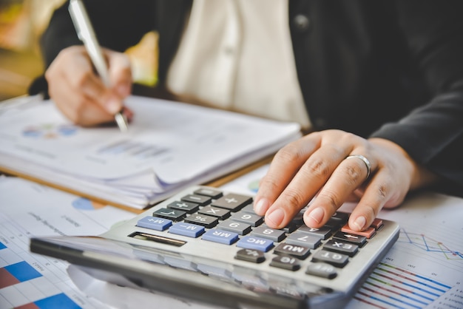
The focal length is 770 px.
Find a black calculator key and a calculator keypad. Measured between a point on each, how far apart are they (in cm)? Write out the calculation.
Black calculator key: pixel (232, 202), depth ≈ 36.7 cm
Calculator keypad: pixel (259, 236), depth ≈ 33.1 cm
Offset across the image ≈ 1.7 cm
Depth offset = 36.7 − 33.1 = 3.6 cm
Distance = √(offset across the image² + depth offset²) = √(1.7² + 3.6²) = 4.0 cm
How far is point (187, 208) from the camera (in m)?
0.361
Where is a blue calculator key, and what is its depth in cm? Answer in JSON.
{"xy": [220, 236], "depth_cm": 32.9}
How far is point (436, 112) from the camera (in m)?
0.443
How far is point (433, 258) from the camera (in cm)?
34.1
